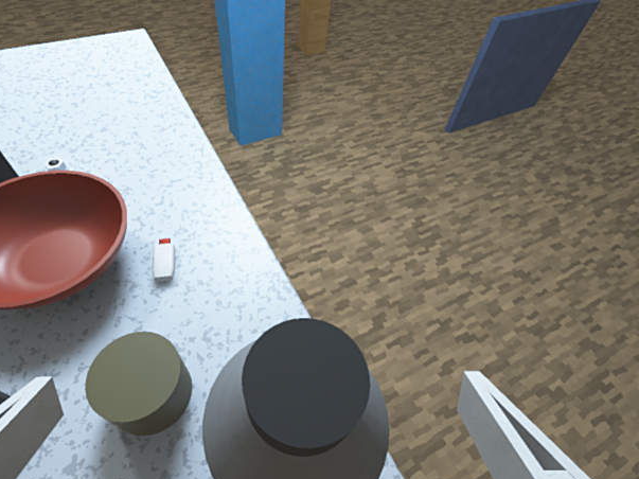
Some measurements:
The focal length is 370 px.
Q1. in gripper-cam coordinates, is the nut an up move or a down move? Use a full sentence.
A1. To be aimed dead at the nut, I should move in my camera view up.

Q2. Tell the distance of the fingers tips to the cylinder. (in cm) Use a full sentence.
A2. Measured from the fingertips, the cylinder is 11.7 centimeters away.

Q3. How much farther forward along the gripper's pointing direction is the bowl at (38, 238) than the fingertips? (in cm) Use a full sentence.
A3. The fingertips would draw level with the bowl after a forward move of 18.0 centimeters.

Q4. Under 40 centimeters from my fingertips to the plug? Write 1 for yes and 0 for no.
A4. 1

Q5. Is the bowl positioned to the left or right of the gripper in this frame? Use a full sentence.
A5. In this image, the bowl sits on the gripper's left.

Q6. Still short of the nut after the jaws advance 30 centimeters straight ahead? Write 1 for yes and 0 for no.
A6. 0

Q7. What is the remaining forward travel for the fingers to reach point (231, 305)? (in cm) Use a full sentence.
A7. The axial distance from the jaws to point (231, 305) is 14.6 centimeters.

